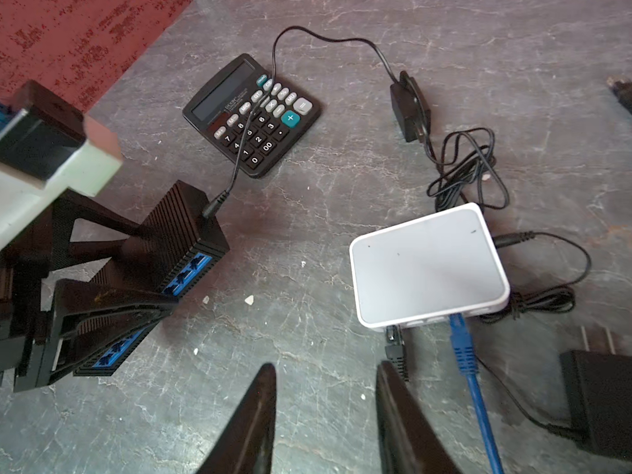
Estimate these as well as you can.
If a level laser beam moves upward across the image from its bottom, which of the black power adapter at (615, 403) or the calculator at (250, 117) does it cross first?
The black power adapter.

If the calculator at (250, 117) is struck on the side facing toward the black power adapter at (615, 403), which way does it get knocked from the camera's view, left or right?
Left.

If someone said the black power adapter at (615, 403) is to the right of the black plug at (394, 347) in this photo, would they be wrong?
No.

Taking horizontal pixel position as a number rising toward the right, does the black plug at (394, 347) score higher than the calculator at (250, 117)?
Yes.

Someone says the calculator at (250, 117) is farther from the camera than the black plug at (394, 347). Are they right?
Yes.

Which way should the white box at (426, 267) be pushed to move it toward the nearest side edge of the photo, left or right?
Right.

